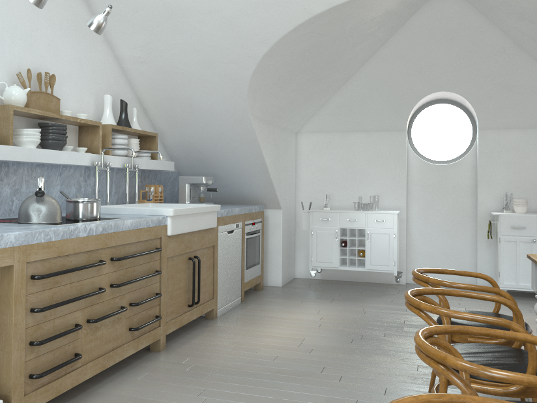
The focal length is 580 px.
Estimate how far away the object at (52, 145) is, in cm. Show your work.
Edges: (39, 143), (65, 145)
Actual size ≈ 19.0 cm
Size in the image = sqrt((65 - 39)^2 + (145 - 143)^2) = 26 px
Depth = focal length * actual size / size in the image = 580 * 19.0 / 26 = 423.8 cm
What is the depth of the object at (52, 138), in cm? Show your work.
Edges: (40, 137), (67, 138)
Actual size ≈ 19.6 cm
Size in the image = sqrt((67 - 40)^2 + (138 - 137)^2) = 27 px
Depth = focal length * actual size / size in the image = 580 * 19.6 / 27 = 421.0 cm
